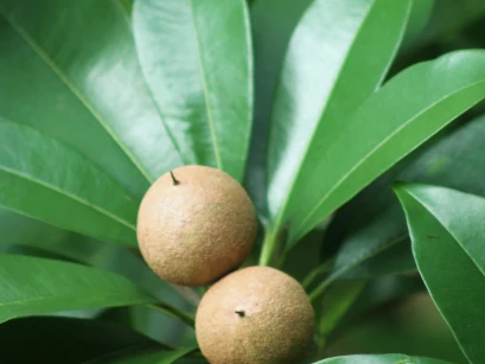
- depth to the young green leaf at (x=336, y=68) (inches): 23.1
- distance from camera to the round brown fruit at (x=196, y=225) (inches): 21.0
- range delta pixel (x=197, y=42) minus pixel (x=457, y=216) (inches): 4.0
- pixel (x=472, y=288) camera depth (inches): 19.7
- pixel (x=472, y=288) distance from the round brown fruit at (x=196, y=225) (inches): 4.0
